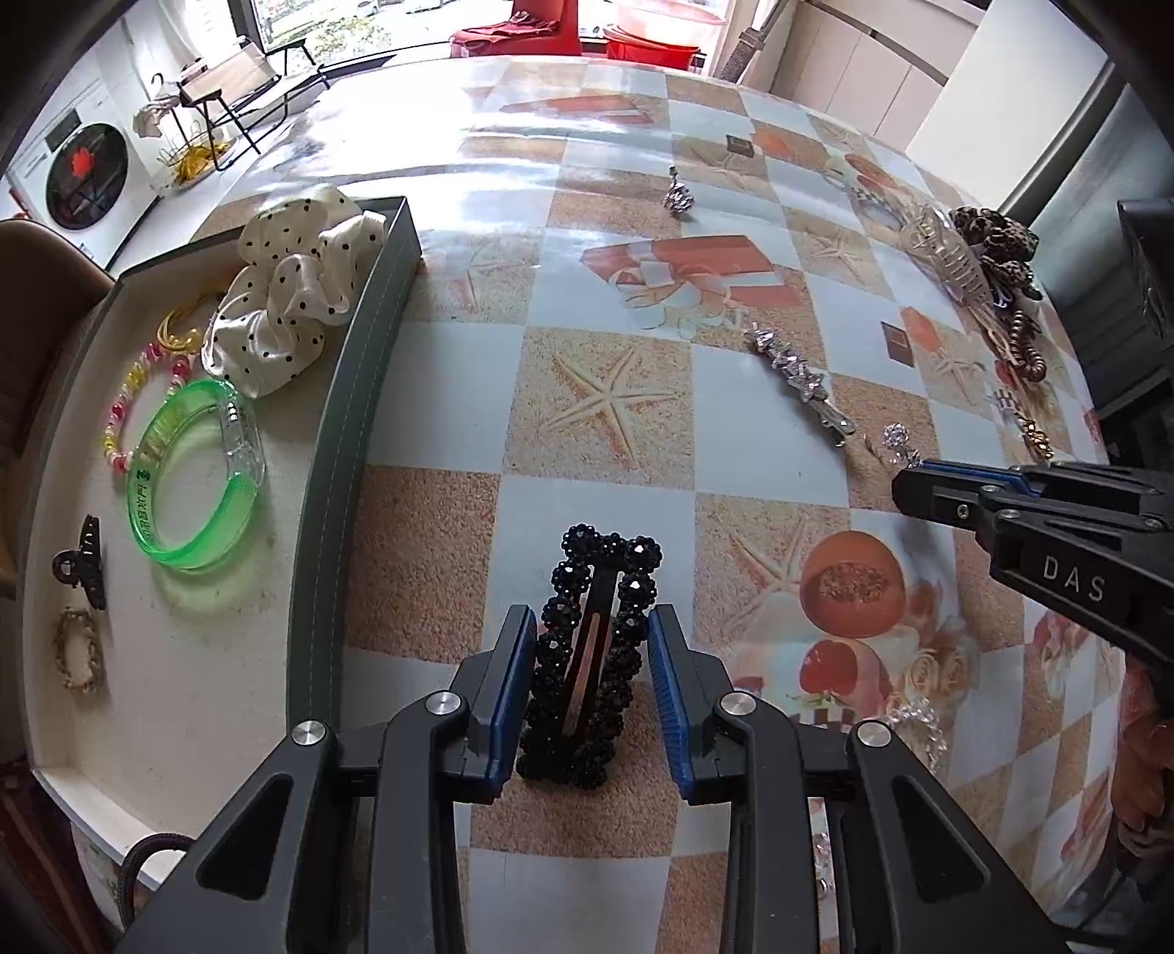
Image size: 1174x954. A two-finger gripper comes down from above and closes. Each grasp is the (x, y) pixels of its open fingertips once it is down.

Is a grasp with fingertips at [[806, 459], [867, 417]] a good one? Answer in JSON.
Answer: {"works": true}

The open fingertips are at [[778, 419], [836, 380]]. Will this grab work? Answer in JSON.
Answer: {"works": true}

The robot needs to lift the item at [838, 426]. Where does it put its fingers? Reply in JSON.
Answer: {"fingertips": [[766, 411], [841, 375]]}

